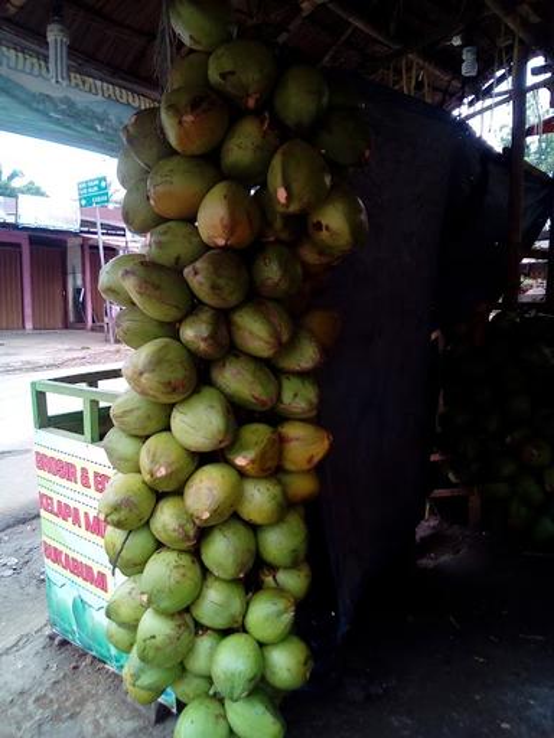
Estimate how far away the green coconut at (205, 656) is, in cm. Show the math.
Edges: (210, 629), (194, 675)
Real size ~ 11.9 cm
Size in the image = sqrt((210 - 194)**2 + (675 - 629)**2) = 49 px
Focal length ~ 560 px
Depth = focal length * real size / size in the image = 560 * 11.9 / 49 = 136.0 cm
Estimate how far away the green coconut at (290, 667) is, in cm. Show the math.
Edges: (289, 635), (289, 691)
Real size ~ 13.6 cm
Size in the image = 691 - 635 = 56 px
Depth = focal length * real size / size in the image = 560 * 13.6 / 56 = 136.0 cm
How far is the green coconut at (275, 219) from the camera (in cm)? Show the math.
Edges: (264, 187), (264, 239)
Real size ~ 12.4 cm
Size in the image = 239 - 187 = 52 px
Depth = focal length * real size / size in the image = 560 * 12.4 / 52 = 133.5 cm
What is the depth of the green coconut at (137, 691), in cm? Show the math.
Edges: (122, 675), (158, 699)
Real size ~ 11.1 cm
Size in the image = sqrt((158 - 122)**2 + (699 - 675)**2) = 43 px
Depth = focal length * real size / size in the image = 560 * 11.1 / 43 = 144.6 cm
